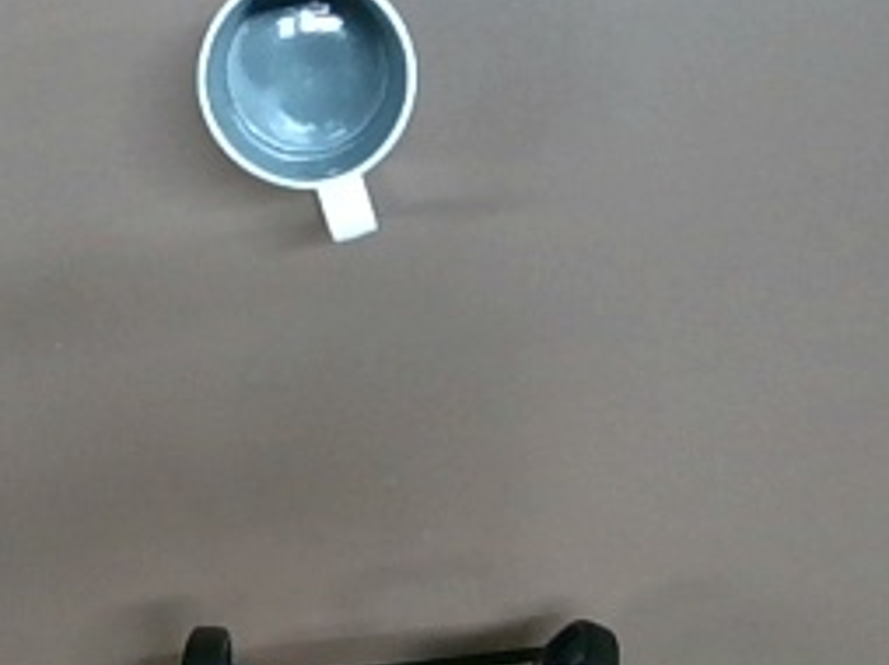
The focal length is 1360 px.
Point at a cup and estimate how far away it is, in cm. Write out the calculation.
Position in the image: (306, 78)
Endpoints: (201, 63), (405, 126)
Apparent size = √((405 − 201)² + (126 − 63)²) = 214 px
Actual size ≈ 8.8 cm
Distance from the camera = focal length × actual size ÷ apparent size = 1360 × 8.8 ÷ 214 = 55.9 cm
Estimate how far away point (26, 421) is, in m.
0.644
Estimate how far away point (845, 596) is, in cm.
64.8
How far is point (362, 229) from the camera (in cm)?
59.9
